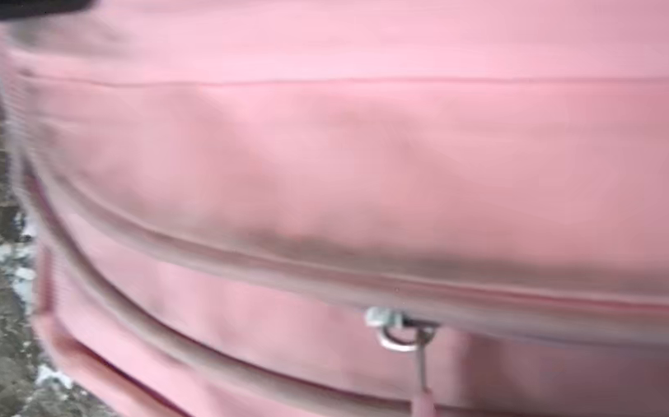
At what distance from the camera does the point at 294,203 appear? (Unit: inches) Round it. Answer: Looks like 4 in.
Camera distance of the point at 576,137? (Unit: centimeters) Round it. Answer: Depth: 9 cm.
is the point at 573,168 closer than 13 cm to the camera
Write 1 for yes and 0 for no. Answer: 1
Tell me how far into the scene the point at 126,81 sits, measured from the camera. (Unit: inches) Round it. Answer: It's about 5 in away.
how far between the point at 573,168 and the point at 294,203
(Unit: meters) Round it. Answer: It's about 0.05 m.
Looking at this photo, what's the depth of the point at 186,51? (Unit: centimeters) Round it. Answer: About 11 cm from the camera.
